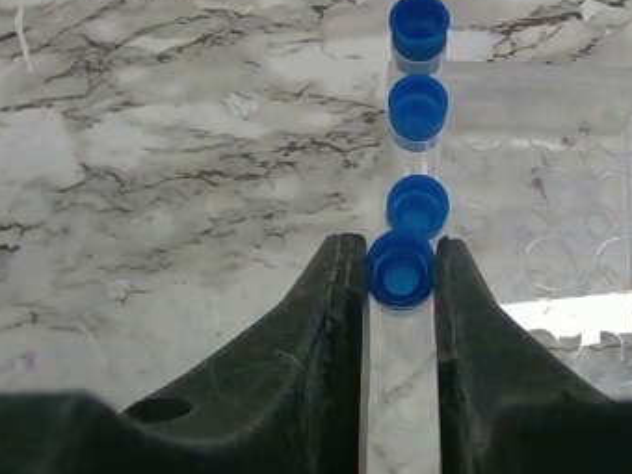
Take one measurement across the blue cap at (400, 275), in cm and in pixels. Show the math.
Physical span ≈ 1.4 cm
Edge pixels: (400, 233), (400, 309)
Apparent span = 309 - 233 = 76 px
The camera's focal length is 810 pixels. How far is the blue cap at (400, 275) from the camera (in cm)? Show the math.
Depth = focal length × physical span / apparent span = 810 × 1.4 / 76 = 14.9 cm
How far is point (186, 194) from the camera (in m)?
0.253
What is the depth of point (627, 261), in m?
0.248
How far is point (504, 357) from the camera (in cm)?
9.0
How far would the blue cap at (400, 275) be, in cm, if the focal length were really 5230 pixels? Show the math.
Depth = focal length × physical span / apparent span = 5230 × 1.4 / 76 = 96.3 cm
